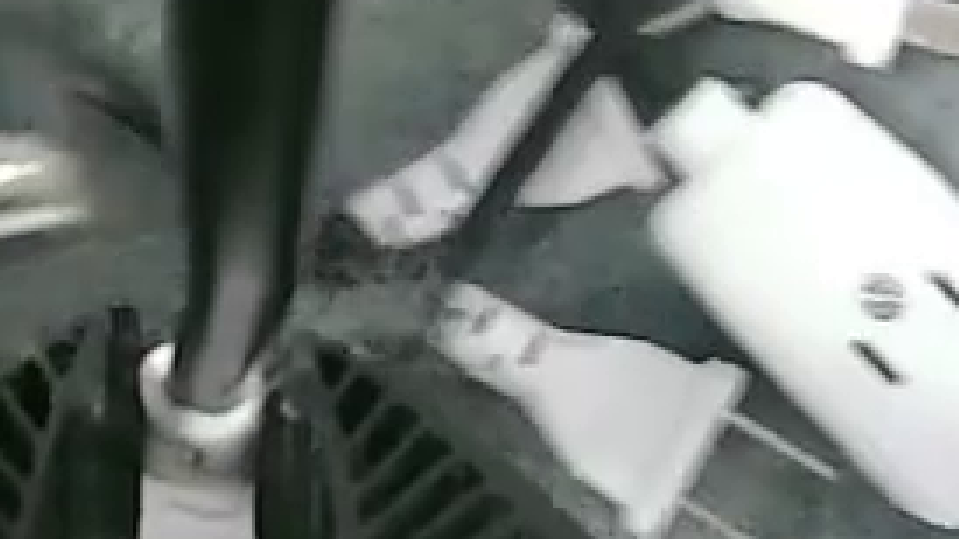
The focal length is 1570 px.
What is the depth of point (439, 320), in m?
0.210
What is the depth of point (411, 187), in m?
0.211
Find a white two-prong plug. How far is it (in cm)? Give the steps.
Pixel: (635, 414)
Edges: (606, 496), (652, 346)
Size in pixels = sqrt((652 - 606)**2 + (496 - 346)**2) = 157 px
Real size ~ 2.0 cm
Distance from the camera = focal length * real size / size in pixels = 1570 * 2.0 / 157 = 20.0 cm
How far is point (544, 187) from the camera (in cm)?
21.1
